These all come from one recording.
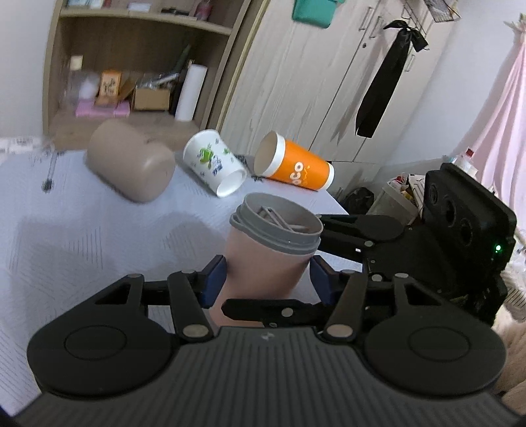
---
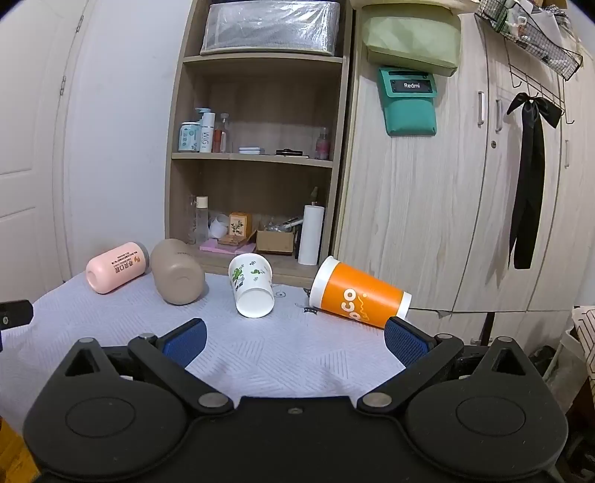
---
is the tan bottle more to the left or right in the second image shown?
left
